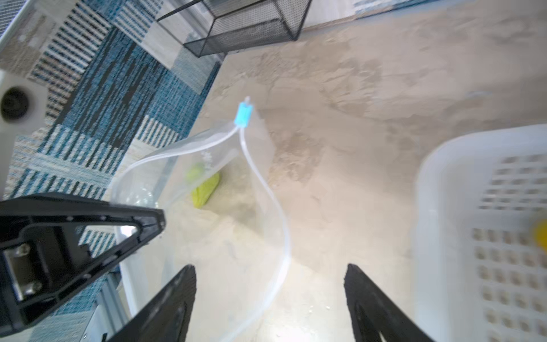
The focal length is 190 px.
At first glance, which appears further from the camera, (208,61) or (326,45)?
(208,61)

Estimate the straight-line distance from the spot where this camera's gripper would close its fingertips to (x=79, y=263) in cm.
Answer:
13.2

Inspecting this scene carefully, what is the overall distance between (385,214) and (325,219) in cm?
7.5

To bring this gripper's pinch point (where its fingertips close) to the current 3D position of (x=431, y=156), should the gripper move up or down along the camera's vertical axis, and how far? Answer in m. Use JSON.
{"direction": "up", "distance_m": 0.059}

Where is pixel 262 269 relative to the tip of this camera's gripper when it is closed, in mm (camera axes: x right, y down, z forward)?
(-11, 98, 207)

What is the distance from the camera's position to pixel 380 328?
0.219ft

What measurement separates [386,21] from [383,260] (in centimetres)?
35.9

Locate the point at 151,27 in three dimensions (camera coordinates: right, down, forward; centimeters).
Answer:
(-31.8, -35.3, 51.4)

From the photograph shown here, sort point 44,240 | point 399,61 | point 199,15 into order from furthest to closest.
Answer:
1. point 199,15
2. point 399,61
3. point 44,240

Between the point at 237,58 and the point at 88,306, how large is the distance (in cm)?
77.9

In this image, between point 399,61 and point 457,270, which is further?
point 399,61

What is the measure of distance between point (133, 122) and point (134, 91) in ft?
0.250

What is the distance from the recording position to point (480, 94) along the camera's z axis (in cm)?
22.6

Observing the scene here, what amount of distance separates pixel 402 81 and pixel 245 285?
14.77 inches

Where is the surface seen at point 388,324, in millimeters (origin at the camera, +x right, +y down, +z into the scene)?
(38, 47, 62)

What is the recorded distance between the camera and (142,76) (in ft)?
1.707

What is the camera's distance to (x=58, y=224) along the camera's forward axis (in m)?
0.112

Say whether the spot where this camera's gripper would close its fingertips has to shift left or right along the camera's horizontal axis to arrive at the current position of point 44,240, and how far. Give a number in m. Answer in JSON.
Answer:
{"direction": "left", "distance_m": 0.134}

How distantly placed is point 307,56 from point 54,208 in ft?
1.421

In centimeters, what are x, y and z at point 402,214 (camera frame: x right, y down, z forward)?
(15.6, 5.1, 22.8)

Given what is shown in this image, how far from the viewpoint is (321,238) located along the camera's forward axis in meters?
0.269

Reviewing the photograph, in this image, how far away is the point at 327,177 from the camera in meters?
0.294

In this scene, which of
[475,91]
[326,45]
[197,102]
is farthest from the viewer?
[197,102]

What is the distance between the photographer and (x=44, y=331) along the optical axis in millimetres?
473

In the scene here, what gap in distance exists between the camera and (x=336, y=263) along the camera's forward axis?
9.77 inches

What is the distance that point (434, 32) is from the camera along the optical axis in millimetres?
279
